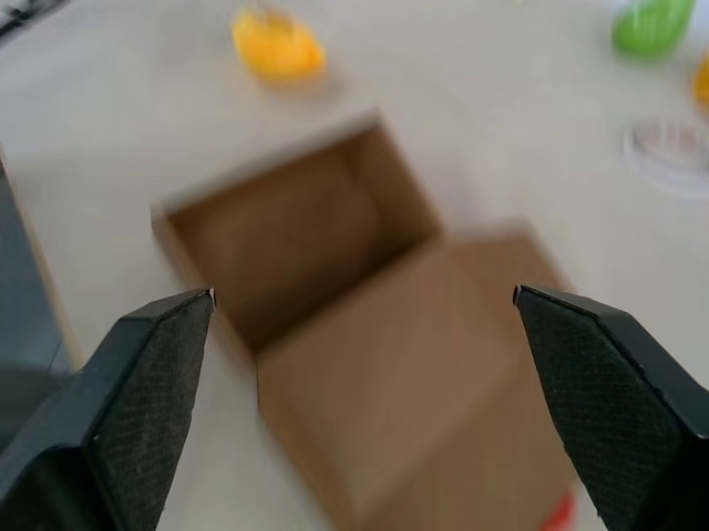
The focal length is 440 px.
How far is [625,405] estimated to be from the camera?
0.215ft

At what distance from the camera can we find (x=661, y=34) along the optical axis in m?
0.51

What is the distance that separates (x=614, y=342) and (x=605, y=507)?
0.089 feet

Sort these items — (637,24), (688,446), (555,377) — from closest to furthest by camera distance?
(688,446), (555,377), (637,24)

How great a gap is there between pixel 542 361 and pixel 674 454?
0.04 metres

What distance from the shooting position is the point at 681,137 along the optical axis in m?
0.45

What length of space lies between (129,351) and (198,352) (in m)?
0.03

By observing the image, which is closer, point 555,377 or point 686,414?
point 686,414

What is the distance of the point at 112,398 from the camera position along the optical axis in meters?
0.06

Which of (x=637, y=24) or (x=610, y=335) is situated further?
(x=637, y=24)

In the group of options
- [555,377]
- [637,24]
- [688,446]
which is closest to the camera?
[688,446]

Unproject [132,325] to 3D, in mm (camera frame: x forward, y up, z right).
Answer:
(74, -10, -36)

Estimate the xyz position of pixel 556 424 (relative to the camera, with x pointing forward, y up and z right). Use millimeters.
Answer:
(86, -32, 42)

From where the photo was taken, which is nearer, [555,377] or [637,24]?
[555,377]

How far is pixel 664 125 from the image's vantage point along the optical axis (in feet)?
1.50

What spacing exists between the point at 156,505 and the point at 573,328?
7.8cm

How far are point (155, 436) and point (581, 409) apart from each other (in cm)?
7.3

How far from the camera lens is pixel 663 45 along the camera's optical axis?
0.52 metres

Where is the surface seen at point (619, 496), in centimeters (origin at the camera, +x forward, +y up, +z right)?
(6.7, -3.6, 4.2)

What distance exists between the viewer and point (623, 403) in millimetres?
66

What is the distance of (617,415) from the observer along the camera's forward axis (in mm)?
67

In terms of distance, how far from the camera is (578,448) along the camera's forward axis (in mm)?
78

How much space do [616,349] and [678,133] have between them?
0.51 meters
